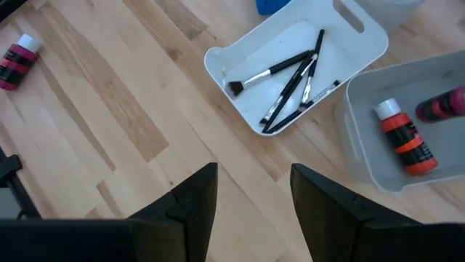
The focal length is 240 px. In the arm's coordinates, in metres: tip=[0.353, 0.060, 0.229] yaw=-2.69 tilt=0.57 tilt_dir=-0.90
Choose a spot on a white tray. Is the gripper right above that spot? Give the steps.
White tray: at (285, 36)
Where the gripper would land: (263, 177)
Offset right in the image ~ 0.039 m
Offset up in the image ~ 0.219 m
Image right, in the arm's axes = (cos(yaw), sin(yaw)) = (cos(-2.69), sin(-2.69)) = (-0.900, -0.436)
Image up, in the arm's axes = (-sin(yaw), cos(yaw)) = (0.436, -0.900)
Move = offset right * image right + offset up * image up = 0.039 * (-0.900, -0.436) + 0.219 * (0.436, -0.900) = (0.060, -0.214) m
Goal = tip + move = (0.353, 0.060) + (0.060, -0.214) = (0.413, -0.154) m
Length of the move = sqrt(0.060**2 + (-0.214)**2) = 0.222 m
Lined up (within 0.02 m)? 0.222 >= 0.02, so no
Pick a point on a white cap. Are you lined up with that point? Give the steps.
White cap: at (388, 108)
Where the gripper would land: (263, 177)
Offset right in the image ~ 0.168 m
Offset up in the image ~ 0.089 m
Image right, in the arm's axes = (cos(yaw), sin(yaw)) = (cos(-2.69), sin(-2.69)) = (-0.900, -0.436)
Image up, in the arm's axes = (-sin(yaw), cos(yaw)) = (0.436, -0.900)
Move = offset right * image right + offset up * image up = 0.168 * (-0.900, -0.436) + 0.089 * (0.436, -0.900) = (-0.112, -0.153) m
Goal = tip + move = (0.353, 0.060) + (-0.112, -0.153) = (0.241, -0.093) m
Length of the move = sqrt((-0.112)**2 + (-0.153)**2) = 0.190 m
Lined up (within 0.02 m)? 0.190 >= 0.02, so no
